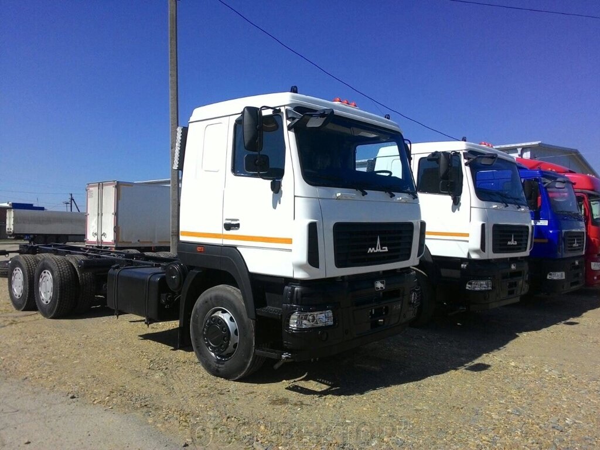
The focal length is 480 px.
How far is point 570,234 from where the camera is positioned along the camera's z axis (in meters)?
9.40

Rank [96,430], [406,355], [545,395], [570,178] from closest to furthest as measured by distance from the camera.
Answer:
[96,430] < [545,395] < [406,355] < [570,178]

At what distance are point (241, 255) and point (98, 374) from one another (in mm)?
2177

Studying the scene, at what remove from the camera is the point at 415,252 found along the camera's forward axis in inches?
220

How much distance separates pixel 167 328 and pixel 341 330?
4067mm

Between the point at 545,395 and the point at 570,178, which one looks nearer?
the point at 545,395

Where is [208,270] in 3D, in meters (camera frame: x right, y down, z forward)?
(-1.05, 0.52, 5.44)

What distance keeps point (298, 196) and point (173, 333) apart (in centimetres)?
399

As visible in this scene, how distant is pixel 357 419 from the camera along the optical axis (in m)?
4.16

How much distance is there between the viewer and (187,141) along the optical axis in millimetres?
5695

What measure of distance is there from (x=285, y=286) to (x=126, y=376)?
2209 millimetres

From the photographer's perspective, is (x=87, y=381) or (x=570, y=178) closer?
(x=87, y=381)

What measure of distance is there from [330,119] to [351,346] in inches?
87.3

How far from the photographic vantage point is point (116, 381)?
506 cm

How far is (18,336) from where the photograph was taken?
6.94 m

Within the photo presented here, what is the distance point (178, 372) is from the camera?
5430 millimetres

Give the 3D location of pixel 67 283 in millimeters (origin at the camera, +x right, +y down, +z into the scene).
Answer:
(-3831, 961, 7855)

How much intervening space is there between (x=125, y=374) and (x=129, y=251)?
4437 mm

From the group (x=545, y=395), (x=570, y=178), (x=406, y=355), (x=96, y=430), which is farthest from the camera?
(x=570, y=178)

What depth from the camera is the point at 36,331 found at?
721 cm

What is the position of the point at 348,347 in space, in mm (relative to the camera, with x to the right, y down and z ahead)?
(480, 1199, 4676)

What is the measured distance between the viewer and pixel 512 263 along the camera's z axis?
297 inches

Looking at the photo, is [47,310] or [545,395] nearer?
[545,395]
